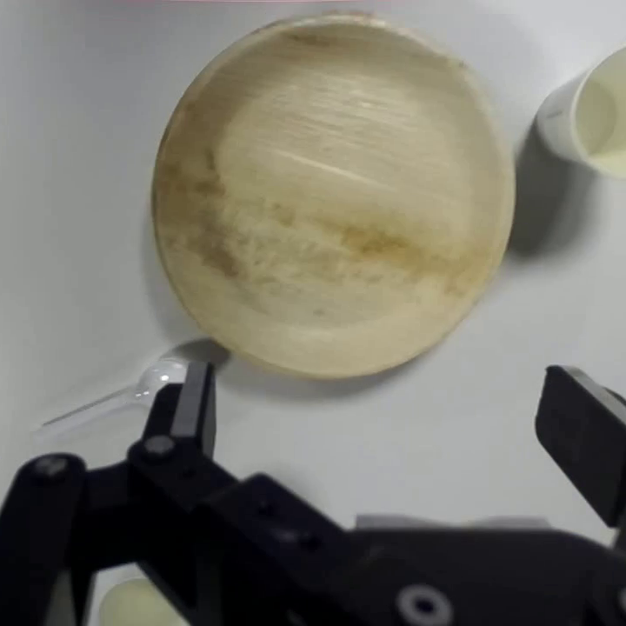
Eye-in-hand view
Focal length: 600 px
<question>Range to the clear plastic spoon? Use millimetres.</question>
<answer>506mm</answer>
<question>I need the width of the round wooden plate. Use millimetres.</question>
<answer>247mm</answer>
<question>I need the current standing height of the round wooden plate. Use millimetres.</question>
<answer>60mm</answer>
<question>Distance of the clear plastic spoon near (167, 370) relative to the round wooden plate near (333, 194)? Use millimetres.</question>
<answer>202mm</answer>
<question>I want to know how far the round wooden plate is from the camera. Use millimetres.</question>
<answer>439mm</answer>
